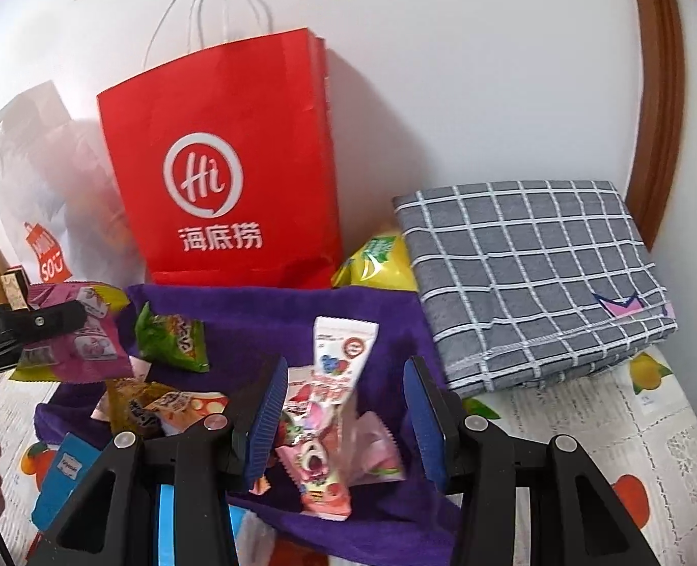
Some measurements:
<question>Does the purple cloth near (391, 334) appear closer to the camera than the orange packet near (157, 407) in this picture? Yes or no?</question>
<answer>no</answer>
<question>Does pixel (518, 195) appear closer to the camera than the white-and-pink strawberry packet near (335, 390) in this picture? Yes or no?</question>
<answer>no</answer>
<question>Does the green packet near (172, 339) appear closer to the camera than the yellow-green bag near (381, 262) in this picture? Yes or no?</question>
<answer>yes</answer>
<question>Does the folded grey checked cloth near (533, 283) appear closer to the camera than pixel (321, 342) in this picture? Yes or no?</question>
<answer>no</answer>
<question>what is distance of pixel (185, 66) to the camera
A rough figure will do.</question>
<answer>That's 19 centimetres.</answer>
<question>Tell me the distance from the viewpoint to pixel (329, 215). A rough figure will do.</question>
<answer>About 29 centimetres.</answer>
